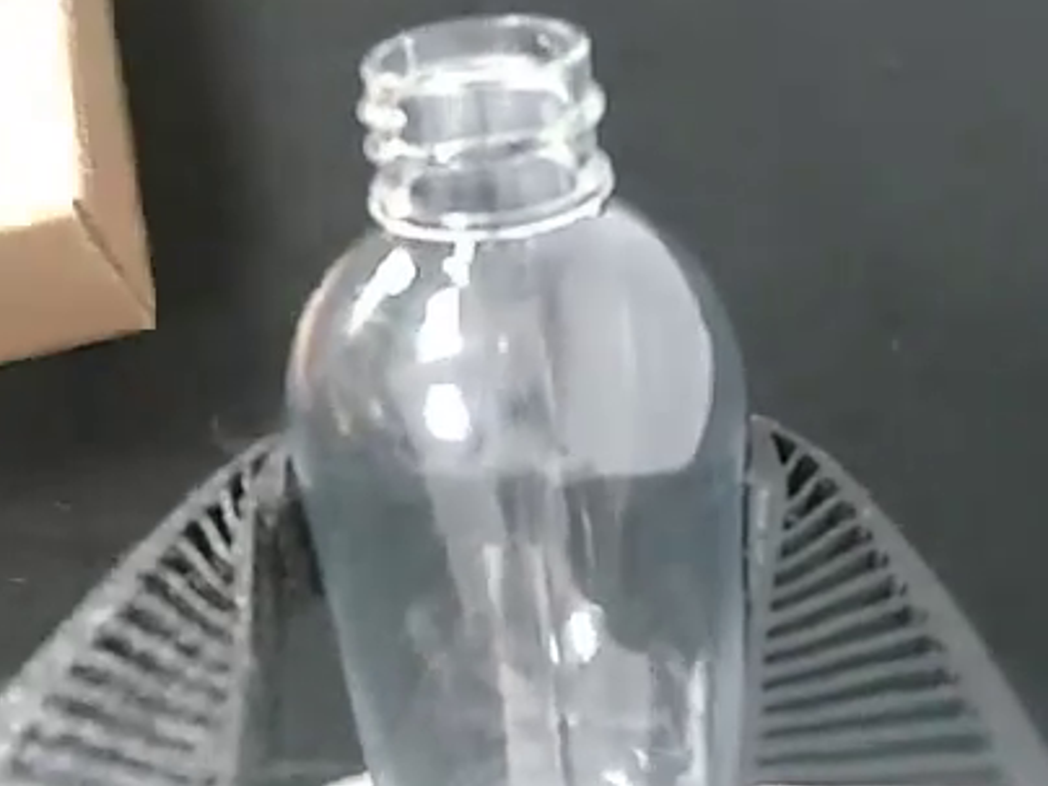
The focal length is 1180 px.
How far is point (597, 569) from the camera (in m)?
0.110
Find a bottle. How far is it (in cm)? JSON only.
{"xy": [520, 413], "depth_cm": 10.6}
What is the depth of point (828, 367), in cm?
24.6
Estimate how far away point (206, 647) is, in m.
0.100
